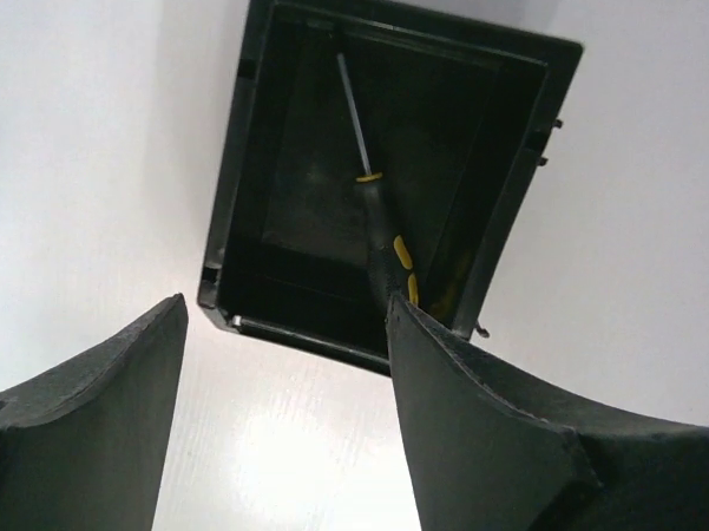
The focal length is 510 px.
end effector lateral offset to the screwdriver located at column 382, row 227: Right by 5.1cm
tool tip to the black bin located at column 238, row 190 along axis: 7.2cm
the black bin located at column 238, row 190 offset from gripper (L/R): Left by 2.0cm
the screwdriver located at column 382, row 227 forward offset from the gripper tips along the tool axis: 10.0cm
